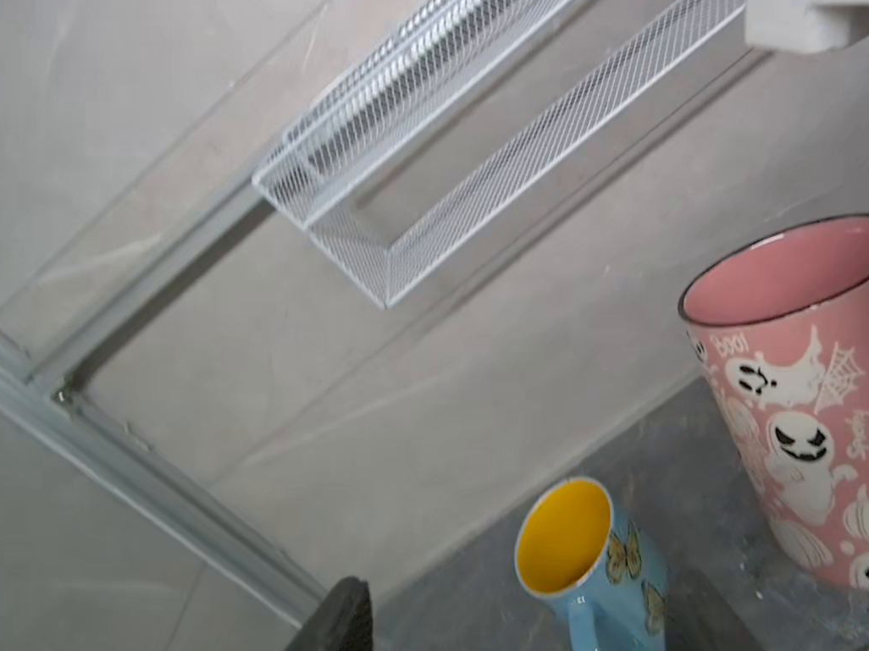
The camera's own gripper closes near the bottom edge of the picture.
> Relative to the gripper, how far over to the left or right is the blue mug @ (593, 576)? Reply in plain English.
For the fingers to line up with the blue mug @ (593, 576), the hand should shift 0.050 m right.
> How far must I push the gripper forward so the fingertips line up with the blue mug @ (593, 576)? Reply in plain English.
Ignoring sideways offset, the blue mug @ (593, 576) is ahead of the fingertips along the tool axis by 0.185 m.
